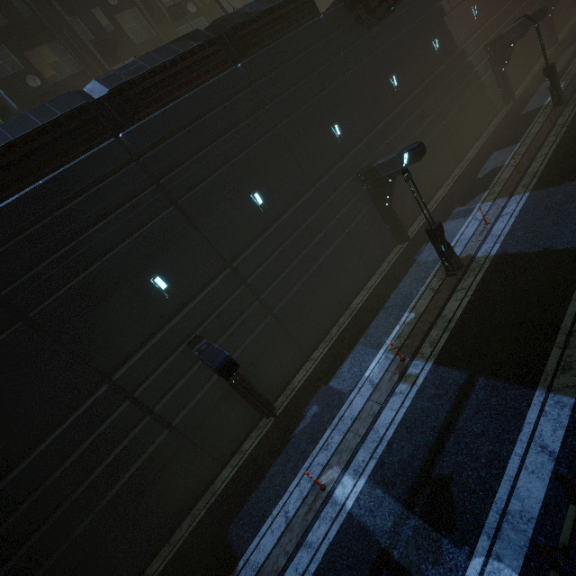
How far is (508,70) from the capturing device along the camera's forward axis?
24.4 meters

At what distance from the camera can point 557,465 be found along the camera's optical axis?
6.00m

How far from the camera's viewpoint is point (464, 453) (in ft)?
23.6

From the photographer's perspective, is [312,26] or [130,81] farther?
[312,26]

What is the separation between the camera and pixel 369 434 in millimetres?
9180

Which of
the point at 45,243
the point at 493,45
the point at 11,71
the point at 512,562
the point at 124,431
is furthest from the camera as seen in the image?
the point at 493,45

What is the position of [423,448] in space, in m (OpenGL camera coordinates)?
(3.69, -4.38, -7.85)

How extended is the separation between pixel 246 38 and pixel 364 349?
14.8 m

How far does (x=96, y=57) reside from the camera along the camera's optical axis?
17812mm

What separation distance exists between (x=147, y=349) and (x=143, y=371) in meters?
0.78

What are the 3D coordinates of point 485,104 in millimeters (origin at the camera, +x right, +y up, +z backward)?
(15519, 14388, -22625)

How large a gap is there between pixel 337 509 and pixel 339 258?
10464 mm

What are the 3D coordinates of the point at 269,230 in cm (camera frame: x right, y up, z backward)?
(-83, 257, -1297)

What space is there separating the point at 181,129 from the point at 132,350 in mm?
8572

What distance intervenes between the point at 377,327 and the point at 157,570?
12.2 m

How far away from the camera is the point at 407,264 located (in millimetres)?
15102

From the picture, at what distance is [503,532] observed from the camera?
5758 mm

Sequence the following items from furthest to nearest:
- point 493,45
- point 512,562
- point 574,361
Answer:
point 493,45 > point 574,361 > point 512,562

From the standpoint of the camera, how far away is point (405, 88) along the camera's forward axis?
17.8m

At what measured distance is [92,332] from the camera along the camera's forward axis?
9781mm

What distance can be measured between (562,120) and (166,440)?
25984mm

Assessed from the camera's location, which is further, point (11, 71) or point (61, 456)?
point (11, 71)

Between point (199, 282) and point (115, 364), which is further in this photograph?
point (199, 282)
